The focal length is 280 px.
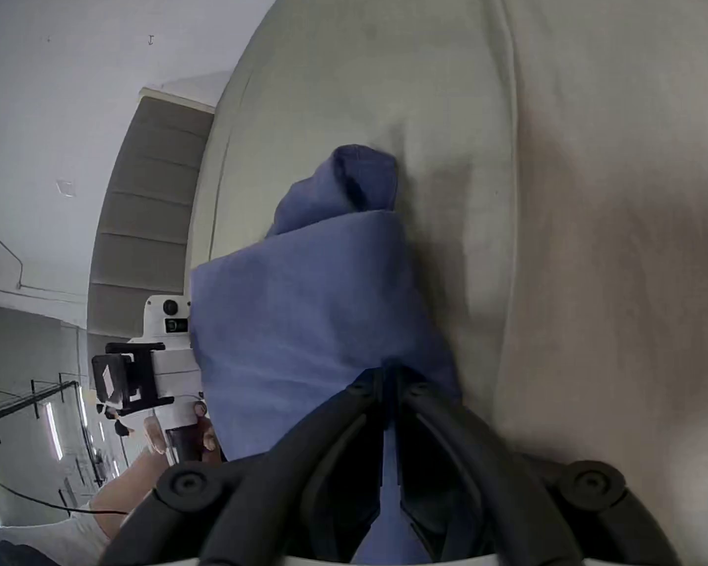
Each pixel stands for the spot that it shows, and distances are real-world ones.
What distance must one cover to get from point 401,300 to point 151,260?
98.9 centimetres

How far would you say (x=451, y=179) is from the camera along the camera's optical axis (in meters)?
0.093

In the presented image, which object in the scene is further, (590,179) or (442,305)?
(442,305)

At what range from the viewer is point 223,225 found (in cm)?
36.5

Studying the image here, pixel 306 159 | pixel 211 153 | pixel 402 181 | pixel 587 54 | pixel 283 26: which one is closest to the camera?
pixel 587 54

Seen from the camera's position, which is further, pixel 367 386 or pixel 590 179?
pixel 367 386

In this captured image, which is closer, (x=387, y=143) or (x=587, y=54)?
(x=587, y=54)

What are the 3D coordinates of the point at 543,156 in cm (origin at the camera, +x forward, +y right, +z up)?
(6.5, 5.7, 3.8)

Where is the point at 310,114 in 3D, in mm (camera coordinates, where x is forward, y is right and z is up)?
(188, -37, 128)

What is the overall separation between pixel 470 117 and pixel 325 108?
123 millimetres

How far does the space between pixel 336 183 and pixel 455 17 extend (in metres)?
0.105

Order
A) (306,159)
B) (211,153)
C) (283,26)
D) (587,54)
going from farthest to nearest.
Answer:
(211,153) > (283,26) > (306,159) > (587,54)

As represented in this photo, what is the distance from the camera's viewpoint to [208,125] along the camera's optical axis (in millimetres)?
973

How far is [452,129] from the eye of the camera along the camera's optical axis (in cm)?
9.2

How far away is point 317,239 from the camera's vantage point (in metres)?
0.120

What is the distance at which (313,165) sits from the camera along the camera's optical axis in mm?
173

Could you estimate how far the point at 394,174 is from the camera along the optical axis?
114mm

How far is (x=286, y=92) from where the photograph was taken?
24.4cm

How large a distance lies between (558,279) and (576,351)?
21 millimetres

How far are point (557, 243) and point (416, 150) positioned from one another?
0.228 feet

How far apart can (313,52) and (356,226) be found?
0.228 metres

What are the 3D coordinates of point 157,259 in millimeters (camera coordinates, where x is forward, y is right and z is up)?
(808, -669, 61)

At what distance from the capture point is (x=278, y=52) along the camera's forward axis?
1.028ft
